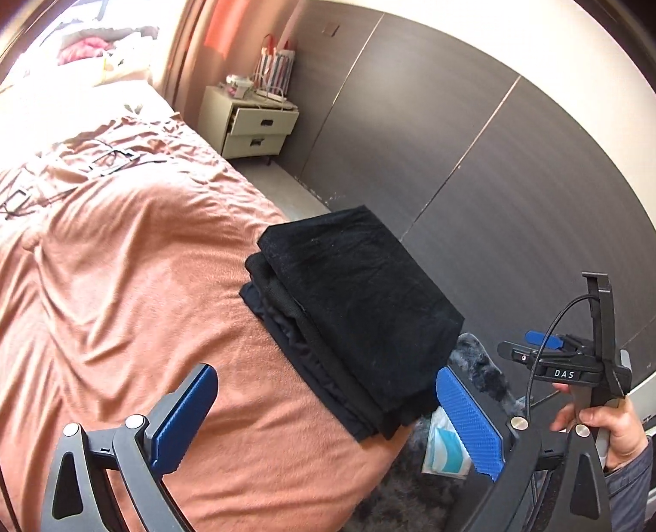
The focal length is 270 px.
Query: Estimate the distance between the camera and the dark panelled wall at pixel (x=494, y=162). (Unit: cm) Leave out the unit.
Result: 81.6
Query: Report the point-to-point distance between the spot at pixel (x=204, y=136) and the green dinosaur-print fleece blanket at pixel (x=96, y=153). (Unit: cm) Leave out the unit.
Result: no green dinosaur-print fleece blanket in view
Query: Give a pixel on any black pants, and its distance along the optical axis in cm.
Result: (x=356, y=312), 30.8 centimetres
